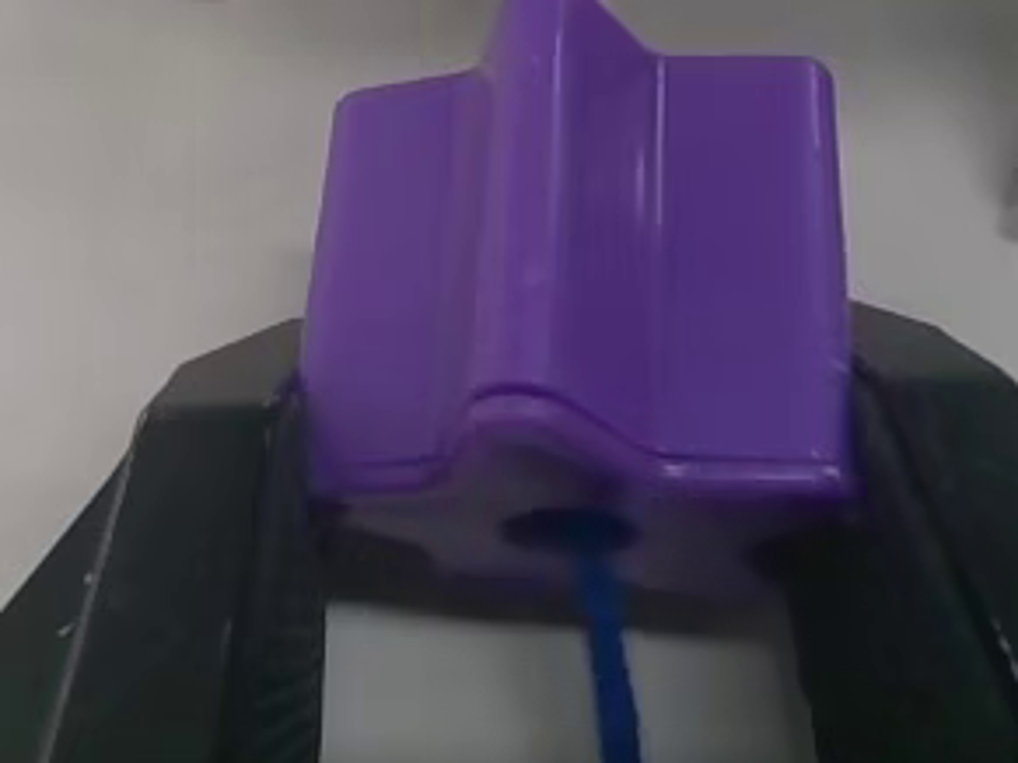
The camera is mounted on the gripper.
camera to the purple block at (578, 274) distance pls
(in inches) 3.0 in
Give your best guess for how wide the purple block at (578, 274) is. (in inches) 1.2 in
